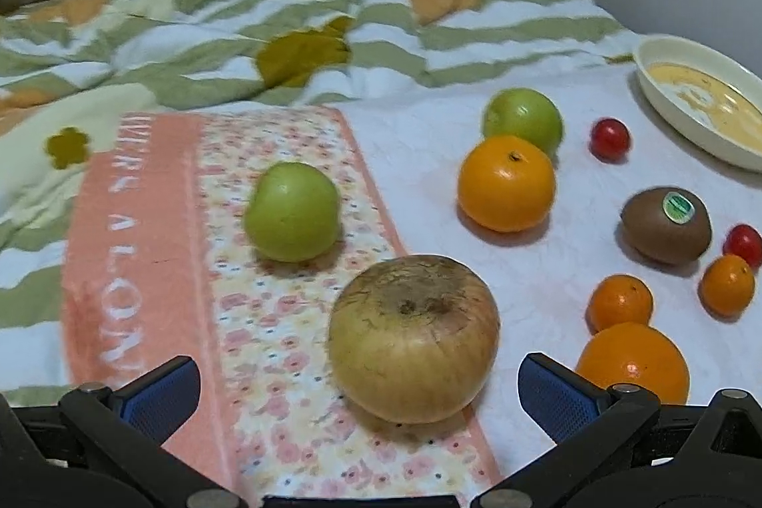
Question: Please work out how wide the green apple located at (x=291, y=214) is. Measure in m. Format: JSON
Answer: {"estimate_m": 0.048}

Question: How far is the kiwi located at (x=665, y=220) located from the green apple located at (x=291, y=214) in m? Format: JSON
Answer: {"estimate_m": 0.211}

